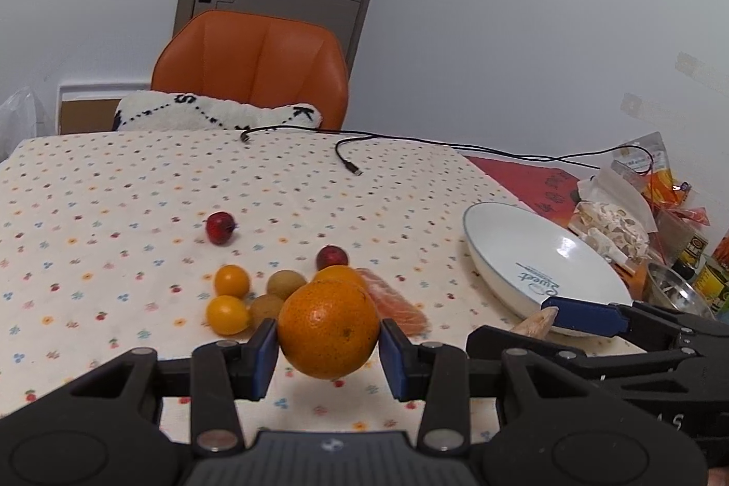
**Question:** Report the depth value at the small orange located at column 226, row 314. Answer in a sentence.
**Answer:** The estimated depth of the small orange located at column 226, row 314 from the camera is 8.6 inches.

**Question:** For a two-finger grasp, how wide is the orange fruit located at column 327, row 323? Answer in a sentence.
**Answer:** From the image, the width of the orange fruit located at column 327, row 323 is estimated at 1.5 inches.

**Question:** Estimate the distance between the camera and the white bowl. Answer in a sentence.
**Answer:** The camera's distance to the white bowl comes out to 15.4 inches.

